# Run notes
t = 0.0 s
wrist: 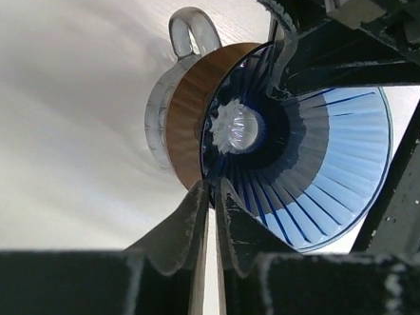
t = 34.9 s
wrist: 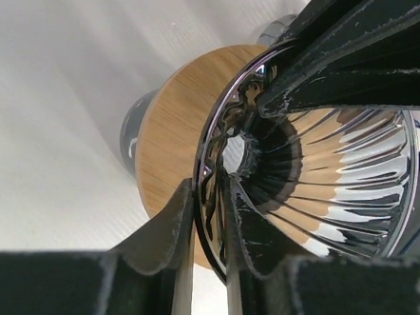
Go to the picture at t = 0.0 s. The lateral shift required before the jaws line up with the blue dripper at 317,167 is 5.5 cm right.
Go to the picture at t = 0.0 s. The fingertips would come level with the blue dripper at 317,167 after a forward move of 3.1 cm.
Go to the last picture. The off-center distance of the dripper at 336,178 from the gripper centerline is 6.3 cm right.
